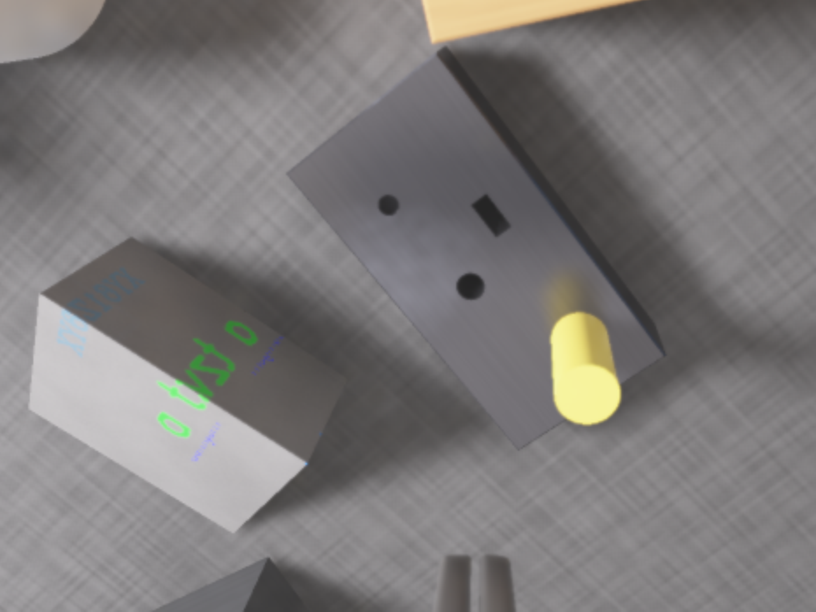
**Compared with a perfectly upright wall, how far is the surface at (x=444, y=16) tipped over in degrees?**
90 deg.

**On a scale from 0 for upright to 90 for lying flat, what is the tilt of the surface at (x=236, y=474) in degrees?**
55 deg.

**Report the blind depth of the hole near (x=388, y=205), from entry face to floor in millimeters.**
4 mm.

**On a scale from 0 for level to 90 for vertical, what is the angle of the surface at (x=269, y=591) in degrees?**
90 deg.

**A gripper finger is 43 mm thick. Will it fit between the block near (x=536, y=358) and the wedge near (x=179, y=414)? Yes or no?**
No.

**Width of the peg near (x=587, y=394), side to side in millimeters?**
13 mm.

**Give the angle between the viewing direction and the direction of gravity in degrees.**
22 deg.

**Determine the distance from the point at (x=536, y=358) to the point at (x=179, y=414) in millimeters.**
81 mm.

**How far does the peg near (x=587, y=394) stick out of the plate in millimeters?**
28 mm.

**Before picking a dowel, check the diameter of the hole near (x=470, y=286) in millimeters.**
7 mm.

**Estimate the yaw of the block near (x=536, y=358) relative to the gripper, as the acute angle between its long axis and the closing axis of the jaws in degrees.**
51 deg.

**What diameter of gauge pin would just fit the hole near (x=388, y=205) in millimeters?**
5 mm.

